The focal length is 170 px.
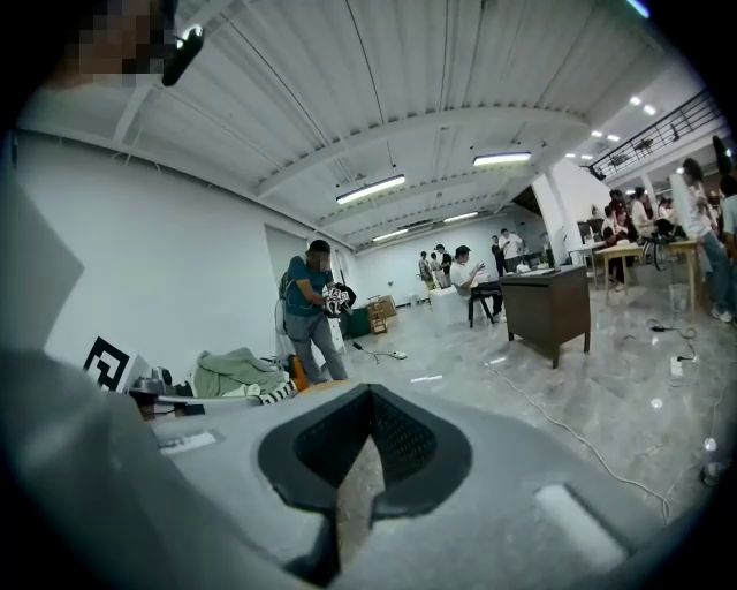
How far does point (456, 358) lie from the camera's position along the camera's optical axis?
5.624 feet

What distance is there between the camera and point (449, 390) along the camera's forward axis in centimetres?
126.3

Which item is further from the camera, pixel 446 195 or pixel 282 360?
pixel 446 195

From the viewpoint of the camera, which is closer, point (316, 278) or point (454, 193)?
point (316, 278)

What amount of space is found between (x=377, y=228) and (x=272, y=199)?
3.061 m

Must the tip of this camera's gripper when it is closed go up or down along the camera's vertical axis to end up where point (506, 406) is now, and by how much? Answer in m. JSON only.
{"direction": "down", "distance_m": 0.687}

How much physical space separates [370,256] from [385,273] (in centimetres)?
68.1

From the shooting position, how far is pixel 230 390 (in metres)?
1.055

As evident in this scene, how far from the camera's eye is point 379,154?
2.184 metres

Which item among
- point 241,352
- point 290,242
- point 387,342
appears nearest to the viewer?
point 241,352

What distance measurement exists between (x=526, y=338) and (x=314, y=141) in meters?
3.142

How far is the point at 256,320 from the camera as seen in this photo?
189.2 cm

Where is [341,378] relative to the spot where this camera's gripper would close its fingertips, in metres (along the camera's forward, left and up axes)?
(1.515, 0.266, -0.785)

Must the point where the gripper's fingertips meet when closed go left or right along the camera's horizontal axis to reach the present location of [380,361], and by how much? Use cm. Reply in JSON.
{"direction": "right", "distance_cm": 16.3}

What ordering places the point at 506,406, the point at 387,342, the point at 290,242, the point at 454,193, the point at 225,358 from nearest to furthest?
the point at 506,406, the point at 225,358, the point at 387,342, the point at 290,242, the point at 454,193

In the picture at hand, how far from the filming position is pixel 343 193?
3.058m

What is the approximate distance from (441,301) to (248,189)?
3468 millimetres

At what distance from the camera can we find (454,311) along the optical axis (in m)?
2.858

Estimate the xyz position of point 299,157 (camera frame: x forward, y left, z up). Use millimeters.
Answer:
(1863, 906, 1799)

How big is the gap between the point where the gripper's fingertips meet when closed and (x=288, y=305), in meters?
1.568

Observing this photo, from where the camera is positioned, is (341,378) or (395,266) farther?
(395,266)

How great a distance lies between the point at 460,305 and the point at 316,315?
7.932 ft

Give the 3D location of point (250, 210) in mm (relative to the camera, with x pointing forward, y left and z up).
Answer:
(2150, 1753, 1241)

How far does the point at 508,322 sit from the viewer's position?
160.6 cm

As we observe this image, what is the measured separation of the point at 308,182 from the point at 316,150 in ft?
2.216

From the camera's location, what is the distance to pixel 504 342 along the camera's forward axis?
5.384 feet

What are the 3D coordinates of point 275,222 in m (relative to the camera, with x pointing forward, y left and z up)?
(2.715, 1.624, 1.241)
